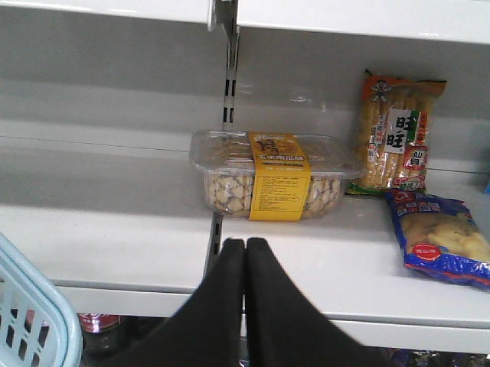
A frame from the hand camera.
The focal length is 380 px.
Query: What is the current distance between the fingertips and the light blue basket? Use a full sentence.
Result: The light blue basket sits 0.232 m from the gripper's fingertips.
Query: What is the current distance between the fingertips and the yellow label? Use a full sentence.
Result: The yellow label sits 0.374 m from the gripper's fingertips.
